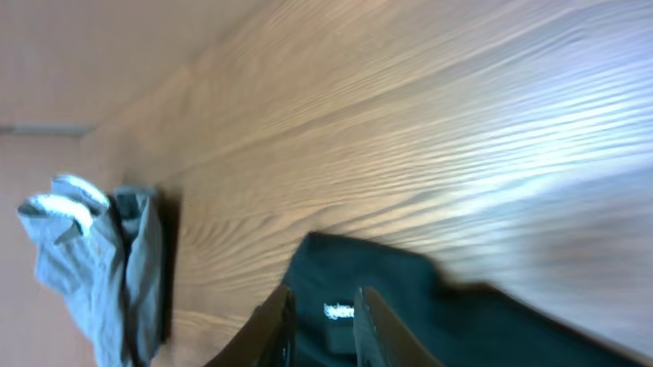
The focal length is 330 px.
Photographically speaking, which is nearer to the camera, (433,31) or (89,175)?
(433,31)

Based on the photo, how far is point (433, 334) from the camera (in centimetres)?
25.5

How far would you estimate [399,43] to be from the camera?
0.946 feet

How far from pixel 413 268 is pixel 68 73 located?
0.558m

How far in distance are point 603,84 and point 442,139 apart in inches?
4.05

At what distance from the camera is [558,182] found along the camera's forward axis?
21.8 cm

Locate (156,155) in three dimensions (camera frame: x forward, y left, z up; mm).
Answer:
(553, 285, 47)

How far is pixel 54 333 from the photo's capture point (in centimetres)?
73.2

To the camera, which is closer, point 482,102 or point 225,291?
point 482,102

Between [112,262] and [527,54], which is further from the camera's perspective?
[112,262]

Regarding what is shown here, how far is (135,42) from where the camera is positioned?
436 mm

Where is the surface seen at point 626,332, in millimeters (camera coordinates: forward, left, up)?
(197, -177, -88)

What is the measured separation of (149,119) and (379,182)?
1.512 ft

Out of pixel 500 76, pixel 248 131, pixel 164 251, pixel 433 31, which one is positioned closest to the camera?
pixel 500 76

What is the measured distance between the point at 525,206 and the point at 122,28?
1.555ft

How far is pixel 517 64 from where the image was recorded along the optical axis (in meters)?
0.233

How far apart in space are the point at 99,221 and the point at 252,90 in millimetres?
269

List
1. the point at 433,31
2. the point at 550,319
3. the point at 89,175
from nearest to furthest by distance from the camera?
the point at 550,319, the point at 433,31, the point at 89,175

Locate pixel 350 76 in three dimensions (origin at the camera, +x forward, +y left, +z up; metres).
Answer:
(0.319, -0.023, 0.103)

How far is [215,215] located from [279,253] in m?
0.130

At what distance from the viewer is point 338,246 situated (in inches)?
12.55

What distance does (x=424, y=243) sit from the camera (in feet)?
0.894

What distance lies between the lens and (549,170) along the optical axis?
8.70 inches
